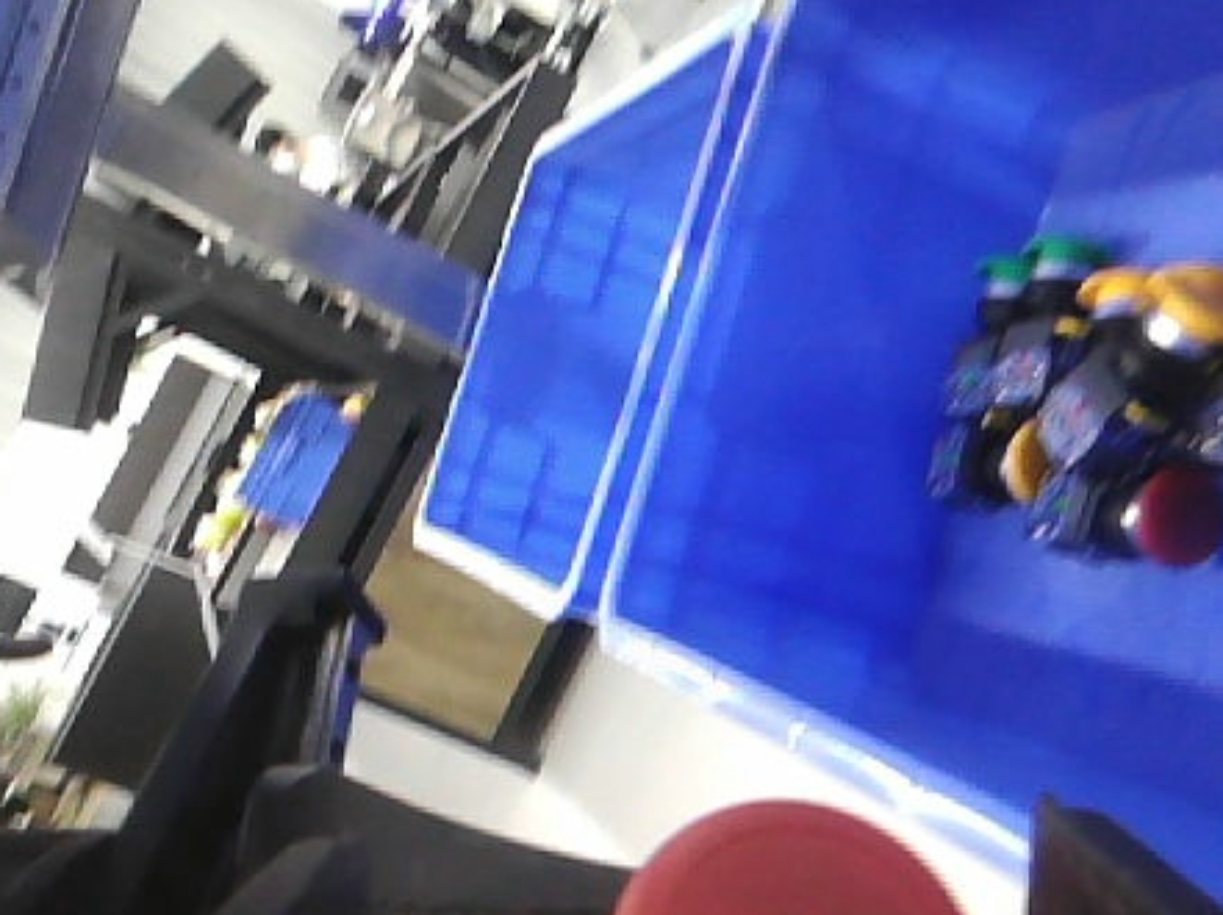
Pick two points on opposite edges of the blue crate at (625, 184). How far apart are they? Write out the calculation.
Physical span ≈ 31.9 cm
Opposite edges: (498, 590), (660, 62)
Apparent span = sqrt((660 - 498)^2 + (590 - 62)^2) = 552 px
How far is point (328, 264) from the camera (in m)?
1.02
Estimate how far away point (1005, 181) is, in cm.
66.0
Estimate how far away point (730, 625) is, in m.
0.63
